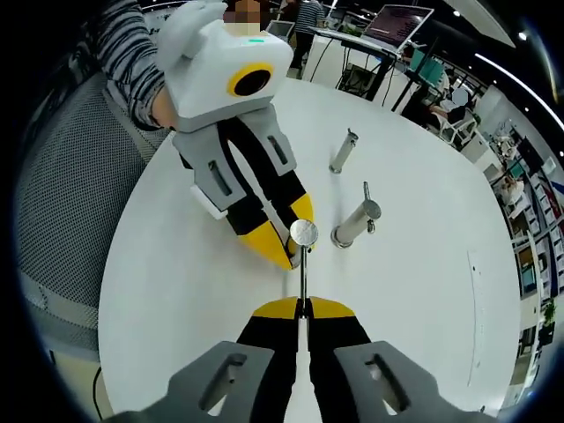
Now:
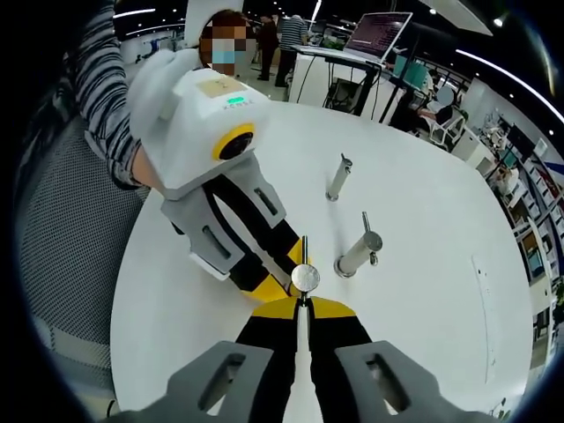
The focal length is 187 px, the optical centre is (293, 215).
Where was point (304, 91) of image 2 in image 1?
[318, 73]
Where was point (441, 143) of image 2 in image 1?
[450, 142]
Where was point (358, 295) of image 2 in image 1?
[352, 268]
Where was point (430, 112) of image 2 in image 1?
[442, 110]
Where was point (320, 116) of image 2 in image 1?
[331, 96]
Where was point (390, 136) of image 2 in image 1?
[399, 123]
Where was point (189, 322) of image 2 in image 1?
[184, 276]
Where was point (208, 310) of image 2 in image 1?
[203, 265]
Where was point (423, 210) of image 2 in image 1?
[423, 196]
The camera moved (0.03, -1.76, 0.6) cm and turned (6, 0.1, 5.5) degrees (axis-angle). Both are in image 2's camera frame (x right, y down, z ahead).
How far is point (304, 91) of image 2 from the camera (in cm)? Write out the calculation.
Same point in image 1: (318, 73)
Lens distortion: too large to triangulate
Estimated depth ~ 162.4 cm
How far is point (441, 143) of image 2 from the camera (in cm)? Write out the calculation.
Same point in image 1: (450, 142)
Lens distortion: too large to triangulate
Estimated depth ~ 170.3 cm
